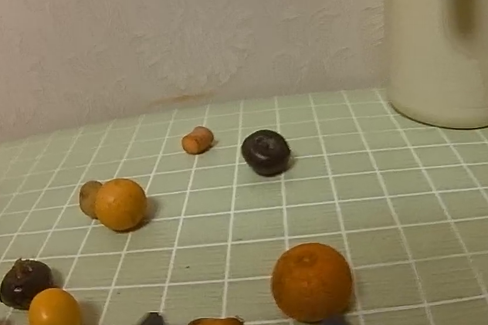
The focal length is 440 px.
If the picture were reflected across its vertical centre line, is the rough orange near (118, 202) then to the left or right of the big mandarin near (310, 281)?
Right

Seen from the camera, is the motion right or left when the hand shifts sideways from where the big mandarin near (310, 281) is to where the rough orange near (118, 202) is?
Left

